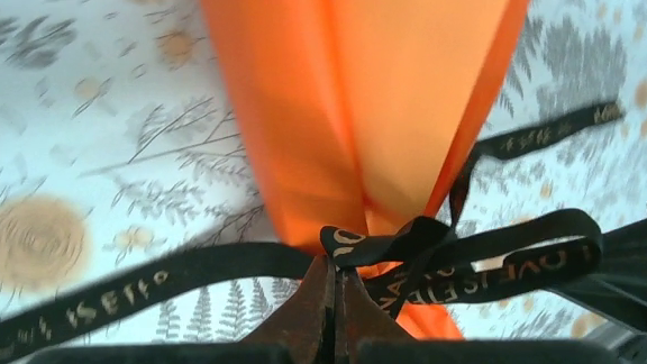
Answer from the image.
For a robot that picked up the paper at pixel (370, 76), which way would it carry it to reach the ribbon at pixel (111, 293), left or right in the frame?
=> left
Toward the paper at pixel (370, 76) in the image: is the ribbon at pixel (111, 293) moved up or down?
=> up
